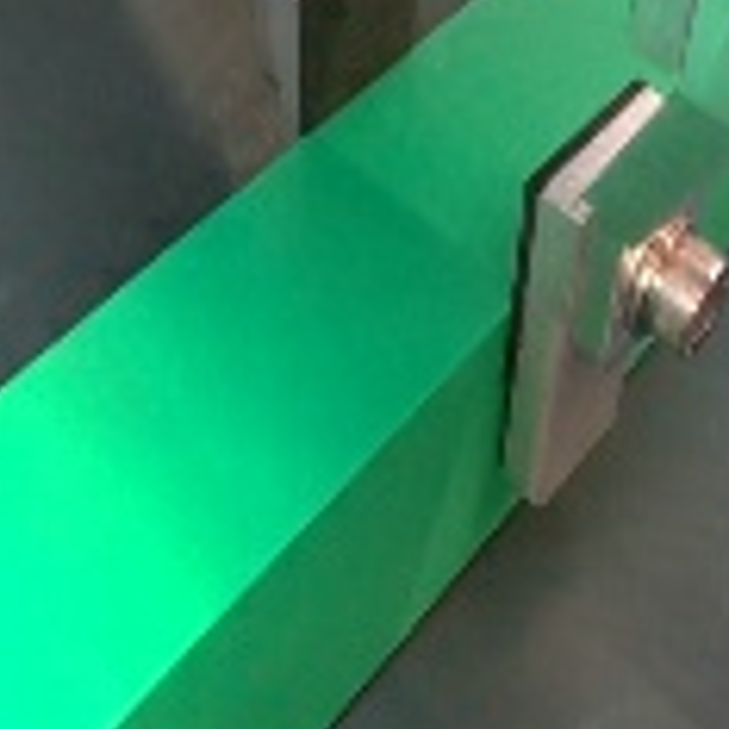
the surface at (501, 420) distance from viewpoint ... 15.3 centimeters
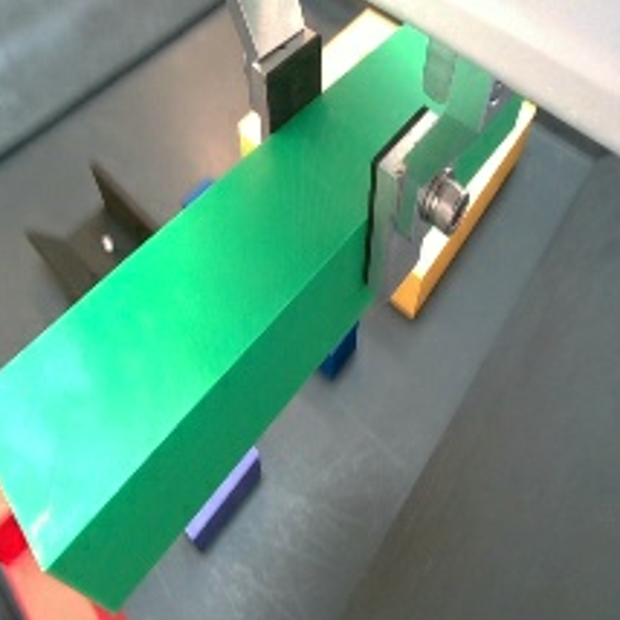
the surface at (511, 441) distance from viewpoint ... 32.1 centimeters
